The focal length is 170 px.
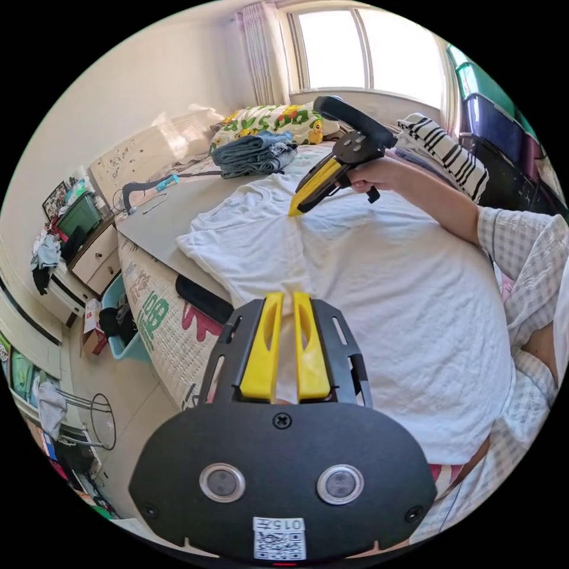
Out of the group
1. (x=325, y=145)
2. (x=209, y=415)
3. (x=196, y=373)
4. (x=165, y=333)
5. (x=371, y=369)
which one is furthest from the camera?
(x=325, y=145)

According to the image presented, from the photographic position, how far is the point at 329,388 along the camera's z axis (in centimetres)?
6.1

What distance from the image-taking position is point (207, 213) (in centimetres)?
42.9

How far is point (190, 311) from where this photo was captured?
0.268 metres

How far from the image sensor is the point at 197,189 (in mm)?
688

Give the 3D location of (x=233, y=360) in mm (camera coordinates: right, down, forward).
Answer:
(-24, 33, 71)

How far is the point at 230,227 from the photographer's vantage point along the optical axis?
1.231 ft

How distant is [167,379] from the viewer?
218 mm

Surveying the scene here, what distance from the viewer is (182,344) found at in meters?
0.234

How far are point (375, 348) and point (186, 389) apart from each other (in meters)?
0.273

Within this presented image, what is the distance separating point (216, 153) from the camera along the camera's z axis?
1.889 ft

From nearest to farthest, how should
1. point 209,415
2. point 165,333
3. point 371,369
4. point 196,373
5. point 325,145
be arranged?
point 209,415 → point 371,369 → point 196,373 → point 165,333 → point 325,145

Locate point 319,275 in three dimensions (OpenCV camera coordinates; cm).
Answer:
(5.4, -2.3, 26.0)

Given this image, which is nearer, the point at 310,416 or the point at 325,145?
the point at 310,416

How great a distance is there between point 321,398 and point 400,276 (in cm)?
25.5

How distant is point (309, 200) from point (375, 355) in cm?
26.0

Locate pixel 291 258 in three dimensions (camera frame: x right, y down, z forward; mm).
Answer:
(9, -55, 291)

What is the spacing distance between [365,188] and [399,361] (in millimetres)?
291

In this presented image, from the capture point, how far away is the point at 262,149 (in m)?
0.536

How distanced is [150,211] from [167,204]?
0.156 m

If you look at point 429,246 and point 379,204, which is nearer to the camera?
point 429,246

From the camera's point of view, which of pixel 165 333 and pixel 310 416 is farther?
pixel 165 333

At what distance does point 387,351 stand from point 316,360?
15.8cm
